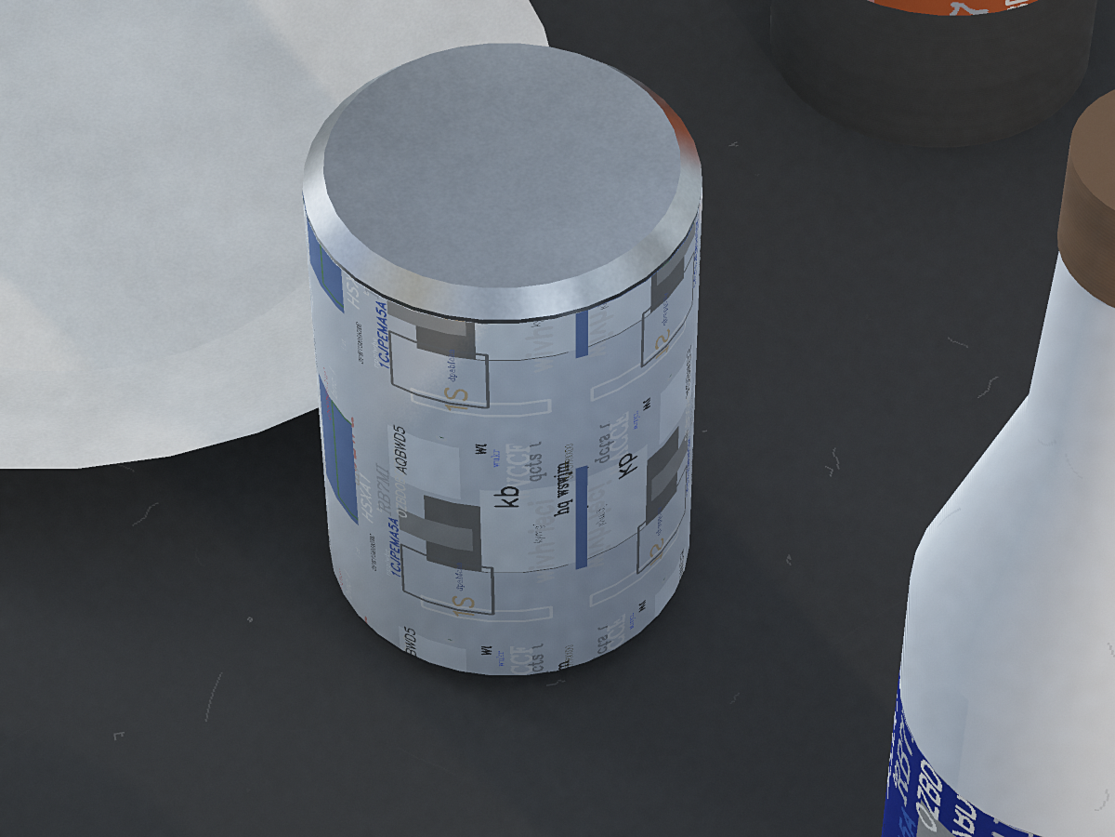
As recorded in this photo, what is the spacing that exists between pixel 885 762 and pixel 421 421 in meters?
0.119

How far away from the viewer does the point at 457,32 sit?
32.13 inches

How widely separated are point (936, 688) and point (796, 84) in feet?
1.020

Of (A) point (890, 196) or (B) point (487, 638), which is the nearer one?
(B) point (487, 638)

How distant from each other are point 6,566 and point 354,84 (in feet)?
0.515

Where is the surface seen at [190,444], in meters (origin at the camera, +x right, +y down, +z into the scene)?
(-0.075, 0.005, 0.719)

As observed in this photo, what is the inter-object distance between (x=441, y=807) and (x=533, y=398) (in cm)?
9.2

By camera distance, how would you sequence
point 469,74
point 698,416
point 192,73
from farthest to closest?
point 192,73, point 698,416, point 469,74

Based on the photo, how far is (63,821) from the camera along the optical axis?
26.94 inches

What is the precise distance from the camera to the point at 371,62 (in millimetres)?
822

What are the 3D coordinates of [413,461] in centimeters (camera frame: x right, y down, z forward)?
(-2.7, 0.8, 66.2)

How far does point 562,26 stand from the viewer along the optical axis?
84.3 cm

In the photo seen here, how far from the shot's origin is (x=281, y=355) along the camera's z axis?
2.473 ft

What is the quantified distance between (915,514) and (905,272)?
0.236ft

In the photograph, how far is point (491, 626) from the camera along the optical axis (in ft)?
2.266

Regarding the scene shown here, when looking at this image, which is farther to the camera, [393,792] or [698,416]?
[698,416]

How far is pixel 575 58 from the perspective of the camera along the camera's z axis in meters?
0.669

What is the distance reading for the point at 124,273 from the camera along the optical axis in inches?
30.73

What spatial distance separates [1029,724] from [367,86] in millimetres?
207

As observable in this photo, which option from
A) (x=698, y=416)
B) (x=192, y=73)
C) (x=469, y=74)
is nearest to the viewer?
(x=469, y=74)

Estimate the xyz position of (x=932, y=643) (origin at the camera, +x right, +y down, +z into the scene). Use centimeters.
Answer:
(5.7, 3.4, 53.4)

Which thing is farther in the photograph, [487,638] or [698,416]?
[698,416]

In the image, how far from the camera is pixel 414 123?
2.156ft
